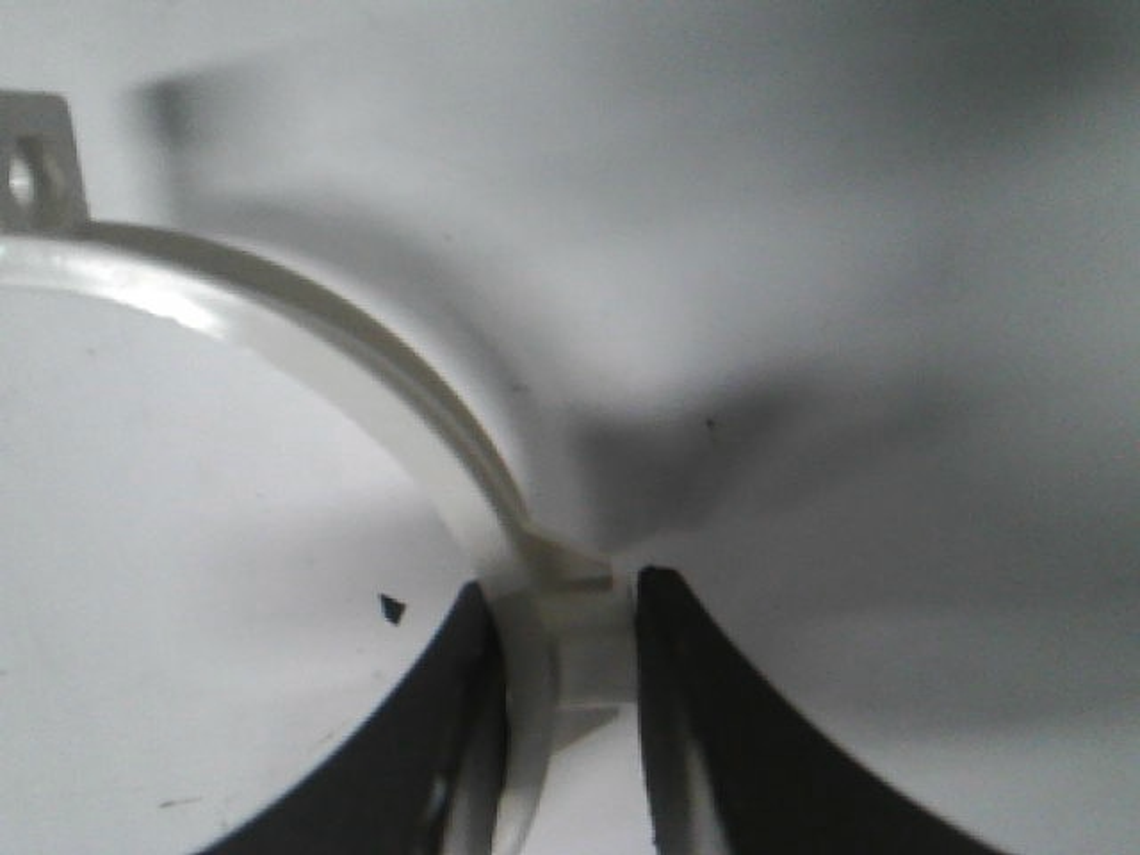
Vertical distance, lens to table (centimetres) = 13
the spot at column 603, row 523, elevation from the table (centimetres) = 0
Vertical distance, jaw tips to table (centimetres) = 3
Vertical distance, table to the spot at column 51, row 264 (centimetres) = 3
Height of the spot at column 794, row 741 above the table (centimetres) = 7
